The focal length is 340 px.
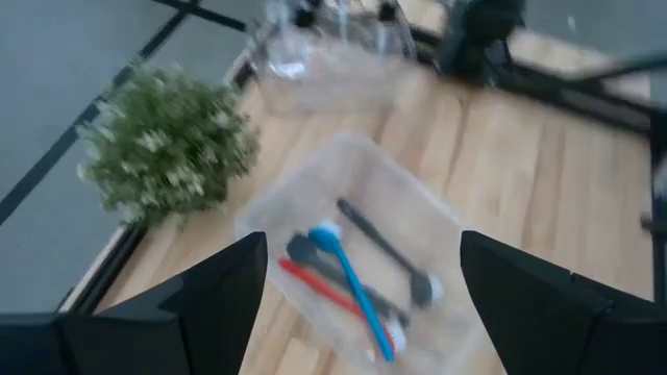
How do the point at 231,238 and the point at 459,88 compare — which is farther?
the point at 459,88

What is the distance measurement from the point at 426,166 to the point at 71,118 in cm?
171.7

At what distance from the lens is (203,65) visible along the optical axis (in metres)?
1.718

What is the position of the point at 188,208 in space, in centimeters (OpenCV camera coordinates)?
(-16.5, 2.0, 37.6)

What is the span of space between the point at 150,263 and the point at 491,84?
2.144 ft

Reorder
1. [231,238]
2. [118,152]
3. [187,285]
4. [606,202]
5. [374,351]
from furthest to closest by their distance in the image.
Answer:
[606,202] > [231,238] > [374,351] > [118,152] > [187,285]

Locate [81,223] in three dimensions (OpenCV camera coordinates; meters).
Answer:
(-1.019, 0.131, 1.339)

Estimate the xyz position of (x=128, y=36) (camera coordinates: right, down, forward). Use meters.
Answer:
(-1.103, -0.819, 1.776)

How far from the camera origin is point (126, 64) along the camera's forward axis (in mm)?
1696

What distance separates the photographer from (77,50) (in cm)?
172.0

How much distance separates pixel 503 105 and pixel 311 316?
1.671ft

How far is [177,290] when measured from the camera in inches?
2.64

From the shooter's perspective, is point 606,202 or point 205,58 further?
point 205,58

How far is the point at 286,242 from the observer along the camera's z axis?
493 millimetres

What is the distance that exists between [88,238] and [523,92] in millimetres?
1542

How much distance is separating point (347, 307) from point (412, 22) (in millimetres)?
578

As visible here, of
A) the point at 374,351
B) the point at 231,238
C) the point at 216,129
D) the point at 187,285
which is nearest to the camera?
the point at 187,285

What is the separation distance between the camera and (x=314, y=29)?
18.57 inches

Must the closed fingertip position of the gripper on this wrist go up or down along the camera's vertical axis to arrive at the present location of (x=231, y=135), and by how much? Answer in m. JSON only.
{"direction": "up", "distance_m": 0.081}

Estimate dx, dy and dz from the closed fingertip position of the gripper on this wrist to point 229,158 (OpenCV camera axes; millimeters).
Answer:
(-131, -56, 275)

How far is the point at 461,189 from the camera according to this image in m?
0.549

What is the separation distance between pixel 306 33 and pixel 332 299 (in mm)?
368

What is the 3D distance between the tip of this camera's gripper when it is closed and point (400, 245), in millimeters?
407

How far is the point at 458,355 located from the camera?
1.439 feet

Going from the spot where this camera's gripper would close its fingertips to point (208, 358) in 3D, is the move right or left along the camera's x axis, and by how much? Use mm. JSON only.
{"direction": "left", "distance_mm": 36}

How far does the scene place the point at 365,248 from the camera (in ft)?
1.631

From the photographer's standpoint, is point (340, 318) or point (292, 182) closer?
point (292, 182)
